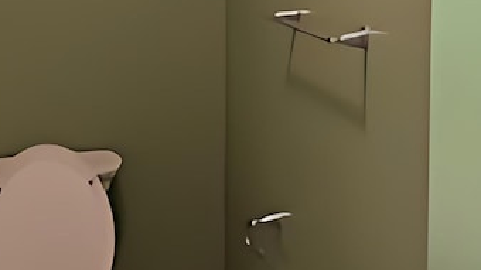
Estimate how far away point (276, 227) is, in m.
2.397
